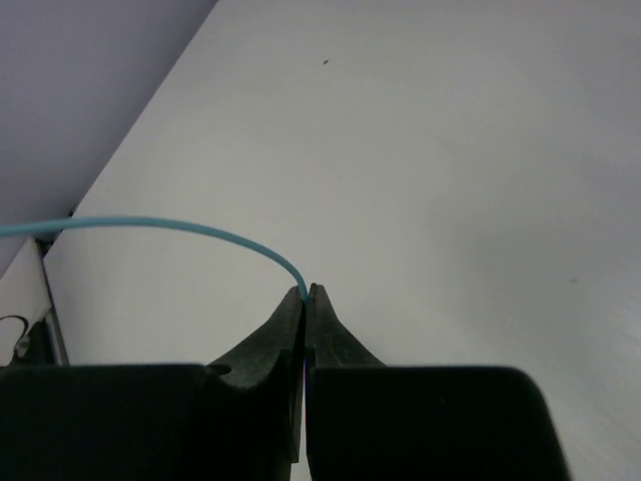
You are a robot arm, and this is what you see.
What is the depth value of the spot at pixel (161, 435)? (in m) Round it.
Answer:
It's about 0.03 m away.
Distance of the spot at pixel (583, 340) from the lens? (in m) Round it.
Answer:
Depth: 0.20 m.
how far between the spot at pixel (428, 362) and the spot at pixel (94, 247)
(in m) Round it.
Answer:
Roughly 0.46 m.
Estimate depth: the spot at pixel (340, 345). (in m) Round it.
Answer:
Looks like 0.09 m.
